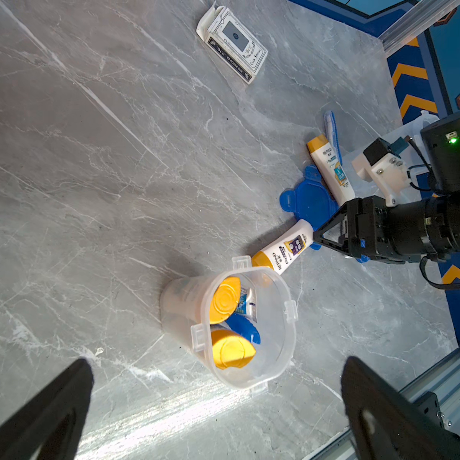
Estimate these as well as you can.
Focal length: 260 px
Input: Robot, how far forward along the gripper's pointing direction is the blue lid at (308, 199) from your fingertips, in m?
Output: 0.333 metres
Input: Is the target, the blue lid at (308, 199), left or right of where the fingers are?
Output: right
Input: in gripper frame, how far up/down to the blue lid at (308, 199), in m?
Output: down: 0.066 metres
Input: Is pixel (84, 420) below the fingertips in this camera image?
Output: yes
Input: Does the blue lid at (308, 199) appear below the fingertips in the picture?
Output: no
